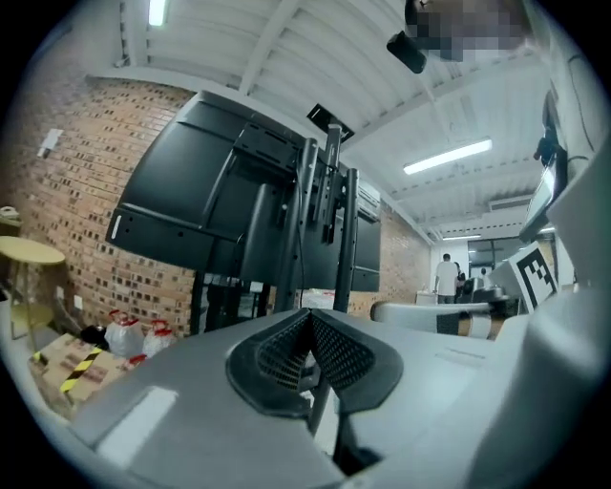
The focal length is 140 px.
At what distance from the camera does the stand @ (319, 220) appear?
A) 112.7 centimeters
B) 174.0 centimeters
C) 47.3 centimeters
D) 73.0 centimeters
C
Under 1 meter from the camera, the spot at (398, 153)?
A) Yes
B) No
B
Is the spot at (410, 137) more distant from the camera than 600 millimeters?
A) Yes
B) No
A
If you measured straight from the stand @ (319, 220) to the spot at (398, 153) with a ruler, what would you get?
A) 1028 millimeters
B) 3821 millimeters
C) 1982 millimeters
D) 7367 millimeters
C
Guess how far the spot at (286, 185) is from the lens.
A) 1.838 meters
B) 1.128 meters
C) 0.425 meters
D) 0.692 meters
C
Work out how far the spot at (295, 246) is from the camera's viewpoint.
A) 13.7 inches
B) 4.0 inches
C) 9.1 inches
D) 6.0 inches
A
